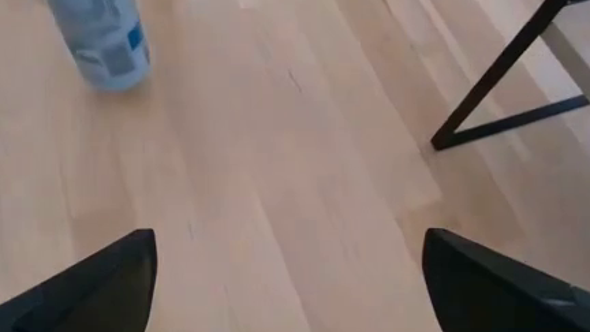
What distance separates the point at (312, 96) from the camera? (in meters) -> Around 0.394 m.
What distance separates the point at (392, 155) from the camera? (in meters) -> Around 0.378 m.
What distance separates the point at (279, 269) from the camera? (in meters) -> Around 0.319 m.
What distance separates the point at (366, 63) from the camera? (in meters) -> Around 0.420 m.
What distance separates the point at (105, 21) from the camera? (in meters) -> Around 0.299 m.
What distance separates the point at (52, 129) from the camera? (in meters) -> Around 0.342 m.
